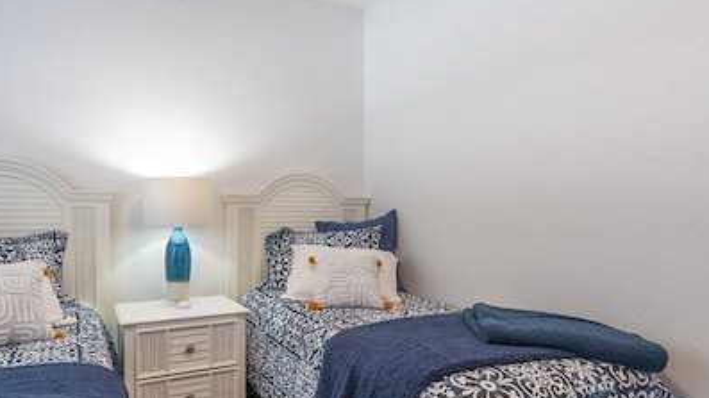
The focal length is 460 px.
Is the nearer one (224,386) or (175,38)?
(224,386)

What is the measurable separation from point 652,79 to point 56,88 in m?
2.71

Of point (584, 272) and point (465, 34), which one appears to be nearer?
point (584, 272)

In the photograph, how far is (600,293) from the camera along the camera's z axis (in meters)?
1.98

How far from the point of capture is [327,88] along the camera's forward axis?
3183 millimetres

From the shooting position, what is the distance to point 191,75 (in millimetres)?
2636

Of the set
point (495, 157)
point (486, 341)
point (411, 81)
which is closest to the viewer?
point (486, 341)

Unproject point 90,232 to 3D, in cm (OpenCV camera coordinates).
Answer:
(-140, 18, 225)

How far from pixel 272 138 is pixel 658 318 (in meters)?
2.16

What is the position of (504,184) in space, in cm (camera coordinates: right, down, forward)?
(73, -7, 237)

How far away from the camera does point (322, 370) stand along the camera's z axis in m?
1.75

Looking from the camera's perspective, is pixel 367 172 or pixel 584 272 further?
pixel 367 172

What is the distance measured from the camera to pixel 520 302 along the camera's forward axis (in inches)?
89.3

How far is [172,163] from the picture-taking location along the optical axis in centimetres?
257

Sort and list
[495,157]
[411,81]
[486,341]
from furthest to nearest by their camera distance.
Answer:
[411,81]
[495,157]
[486,341]

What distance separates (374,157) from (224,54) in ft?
3.99

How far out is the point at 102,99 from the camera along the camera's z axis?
93.5 inches

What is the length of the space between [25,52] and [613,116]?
275 cm

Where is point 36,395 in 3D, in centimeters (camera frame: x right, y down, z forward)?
(-79, 49, 103)

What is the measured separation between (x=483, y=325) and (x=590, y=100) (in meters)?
1.07

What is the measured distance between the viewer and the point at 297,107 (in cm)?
304

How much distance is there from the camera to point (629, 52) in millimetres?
1927

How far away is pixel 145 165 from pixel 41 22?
2.89ft
